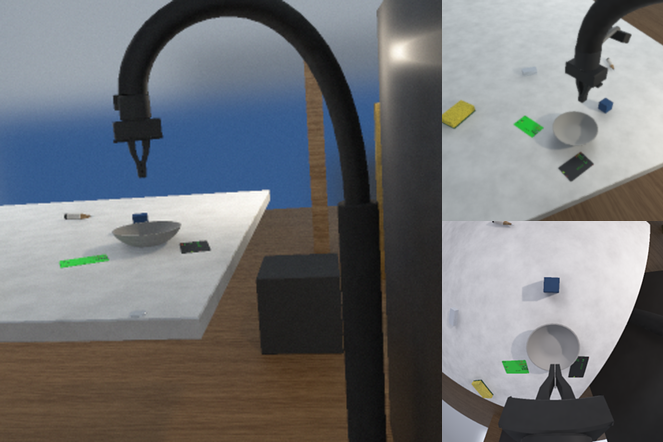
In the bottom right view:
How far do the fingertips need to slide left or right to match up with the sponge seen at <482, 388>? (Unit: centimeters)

30.5 cm left

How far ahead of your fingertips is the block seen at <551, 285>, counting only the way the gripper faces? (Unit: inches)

~3.7 in

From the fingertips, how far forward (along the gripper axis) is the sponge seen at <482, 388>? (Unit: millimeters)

~106 mm

